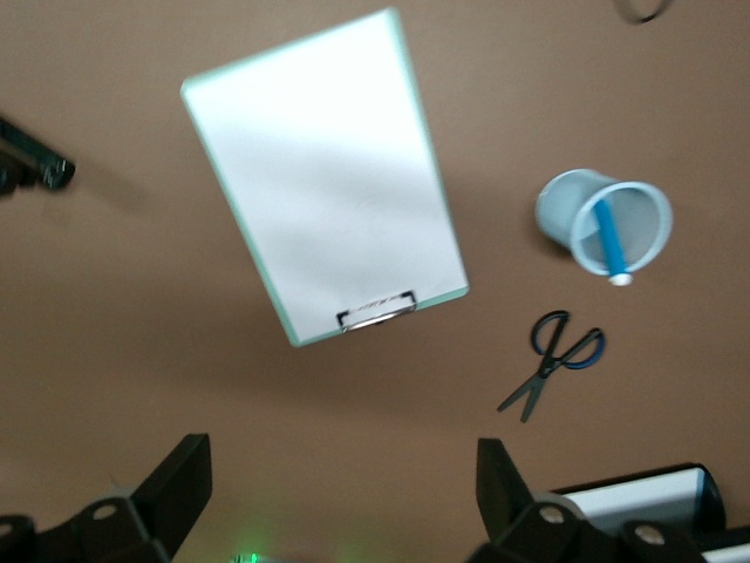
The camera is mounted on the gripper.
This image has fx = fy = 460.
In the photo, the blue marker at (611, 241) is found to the right of the gripper.
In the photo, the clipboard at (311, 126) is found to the left of the gripper.
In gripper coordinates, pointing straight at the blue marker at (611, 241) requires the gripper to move up.
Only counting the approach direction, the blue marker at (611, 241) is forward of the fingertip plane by 27.6 cm.
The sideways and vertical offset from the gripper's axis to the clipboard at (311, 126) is 5.5 cm left and 18.5 cm up.
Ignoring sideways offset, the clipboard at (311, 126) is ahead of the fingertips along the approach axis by 32.3 cm.
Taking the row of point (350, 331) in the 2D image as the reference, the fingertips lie below it.
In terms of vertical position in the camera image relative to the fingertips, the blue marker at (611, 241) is further up.
